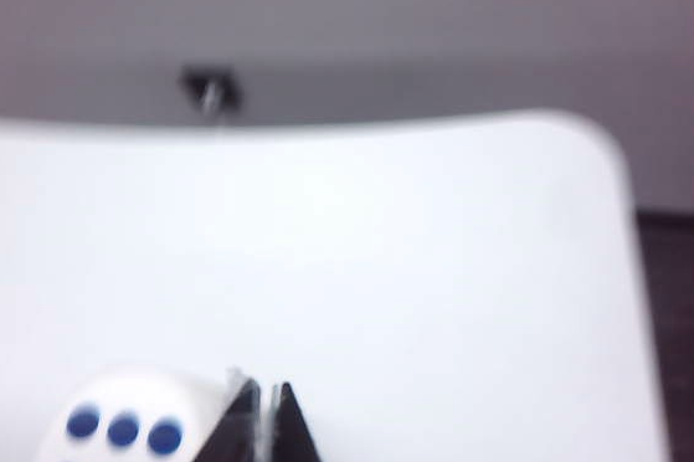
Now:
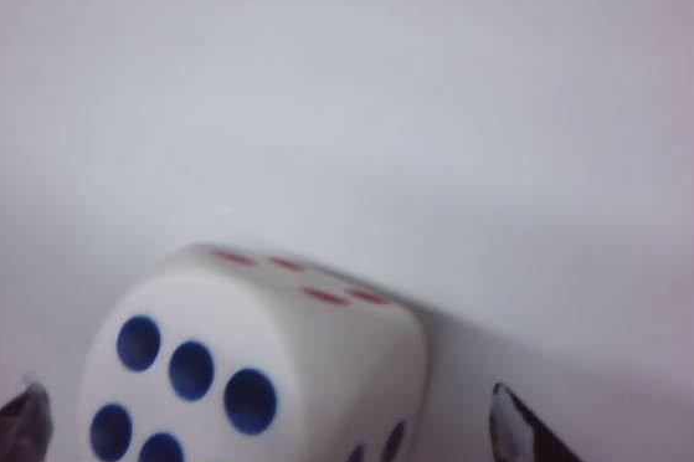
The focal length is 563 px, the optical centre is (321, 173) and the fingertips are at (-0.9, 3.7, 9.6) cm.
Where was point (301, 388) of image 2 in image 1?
[198, 419]
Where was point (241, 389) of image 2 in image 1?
[159, 430]
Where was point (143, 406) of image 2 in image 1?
[87, 459]
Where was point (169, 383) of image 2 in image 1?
[107, 439]
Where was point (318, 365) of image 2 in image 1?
[206, 408]
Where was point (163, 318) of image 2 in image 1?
[101, 401]
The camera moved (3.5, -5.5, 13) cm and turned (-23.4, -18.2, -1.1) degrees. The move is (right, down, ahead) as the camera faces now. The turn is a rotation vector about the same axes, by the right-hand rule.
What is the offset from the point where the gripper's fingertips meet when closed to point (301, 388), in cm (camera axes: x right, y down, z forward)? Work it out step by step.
Match in image 1: (198, 419)
Lens distortion: small
Without the rotation = (198, 419) rotated by (23.4, 18.2, 1.1) degrees = (382, 171)
Disparity in y = 171 - 388 = -217 px
Pixels from centre = 171 - 173 = -2 px
Depth = (focal length × move down - pixels from centre × move ahead) / disparity = (563 × (-5.5) - (-2) × 13) / (-217) = (-3096.5 - (-26)) / (-217) = -3070.5 / (-217) = 14.1 cm
Right of the camera = (x - centre x) × depth / focal length = (301 - 321) × 14.1 / 563 = -0.5 cm
Down from the camera = (y - centre y) × depth / focal length = (388 - 173) × 14.1 / 563 = 5.4 cm
From the fingertips = (right, down, depth) - fingertips = (-0.5, 5.4, 14.1) - (-0.9, 3.7, 9.6) = (0.4, 1.7, 4.5) cm
Is that point where the fingertips would close? no
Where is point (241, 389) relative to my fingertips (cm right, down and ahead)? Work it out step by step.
Match in image 1: (159, 430)
Lens distortion: small
Without the rotation = (159, 430) rotated by (23.4, 18.2, 1.1) degrees = (348, 177)
Disparity in y = 177 - 389 = -212 px
Pixels from centre = 177 - 173 = 4 px
Depth = (focal length × move down - pixels from centre × move ahead) / disparity = (563 × (-5.5) - 4 × 13) / (-212) = (-3096.5 - 52) / (-212) = -3148.5 / (-212) = 14.9 cm
Right of the camera = (x - centre x) × depth / focal length = (241 - 321) × 14.9 / 563 = -2.1 cm
Down from the camera = (y - centre y) × depth / focal length = (389 - 173) × 14.9 / 563 = 5.7 cm
From the fingertips = (right, down, depth) - fingertips = (-2.1, 5.7, 14.9) - (-0.9, 3.7, 9.6) = (-1.2, 2.0, 5.3) cm
Is that point where the fingertips would close? no
